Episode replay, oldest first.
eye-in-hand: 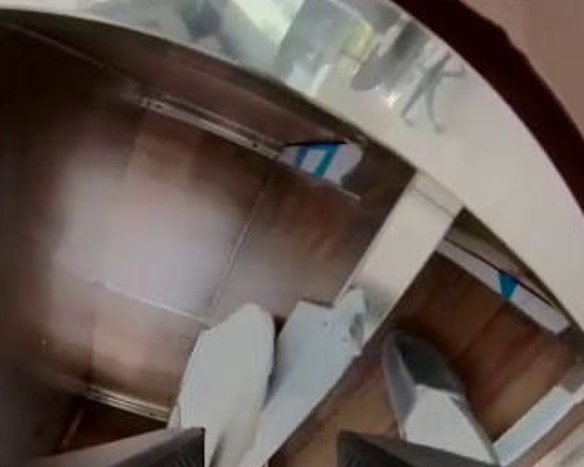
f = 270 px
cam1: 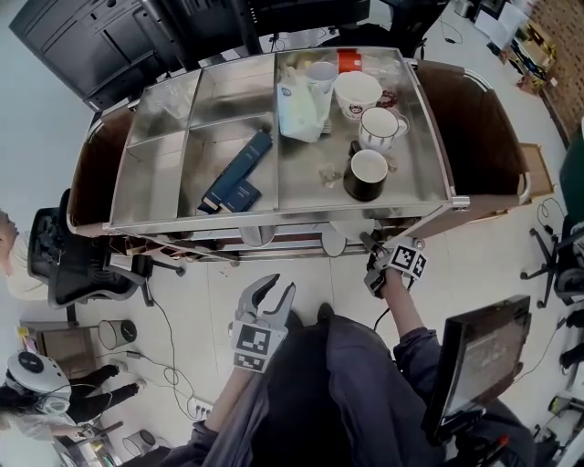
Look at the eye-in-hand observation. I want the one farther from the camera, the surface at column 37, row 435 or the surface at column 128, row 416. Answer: the surface at column 128, row 416
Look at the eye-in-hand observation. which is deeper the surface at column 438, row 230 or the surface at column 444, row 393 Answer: the surface at column 444, row 393
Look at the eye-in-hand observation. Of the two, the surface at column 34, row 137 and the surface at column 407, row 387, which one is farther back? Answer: the surface at column 407, row 387
